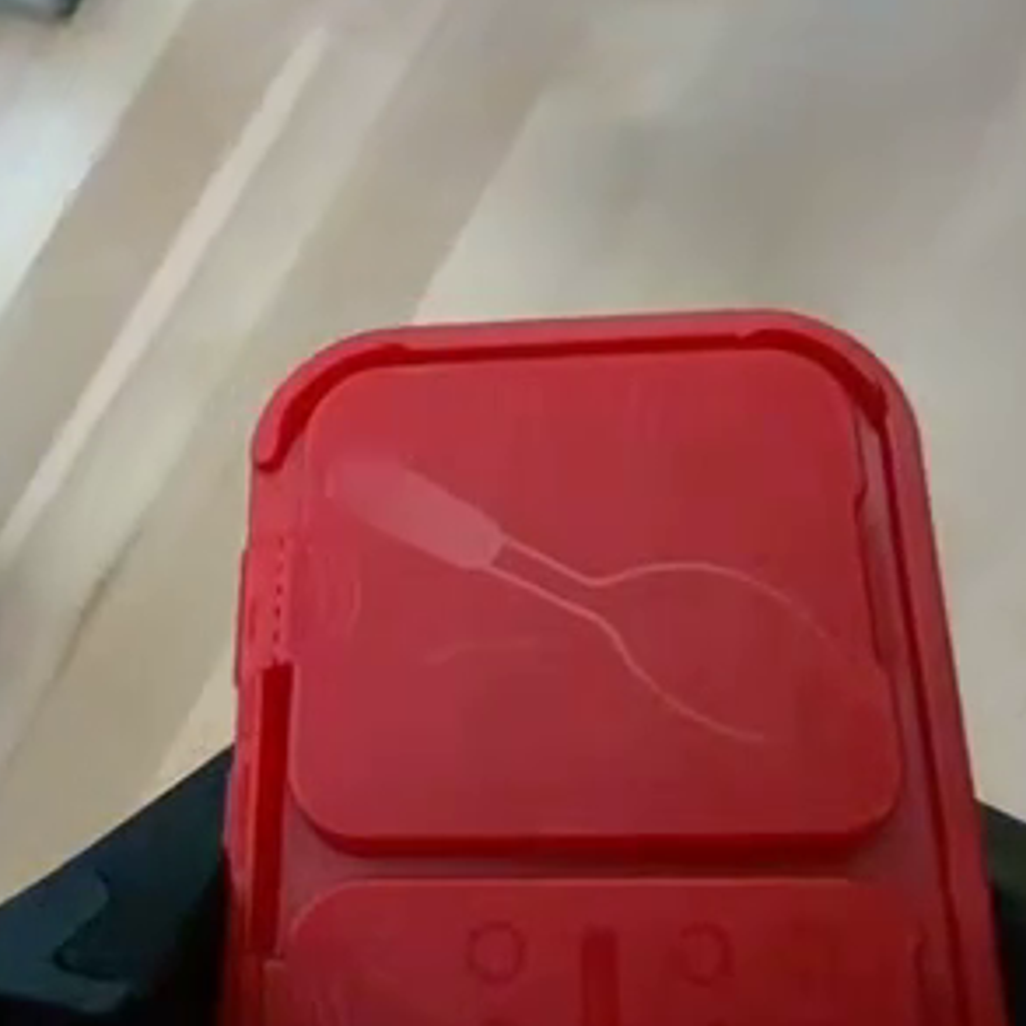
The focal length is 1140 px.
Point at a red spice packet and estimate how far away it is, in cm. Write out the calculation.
Location: (593, 695)
Edges: (236, 754), (968, 754)
Span in the image = 968 − 236 = 732 px
True span ≈ 4.6 cm
Depth = focal length × true span ÷ span in the image = 1140 × 4.6 ÷ 732 = 7.2 cm
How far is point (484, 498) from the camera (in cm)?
7.6
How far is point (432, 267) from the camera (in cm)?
37.3
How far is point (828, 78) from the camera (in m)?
0.359
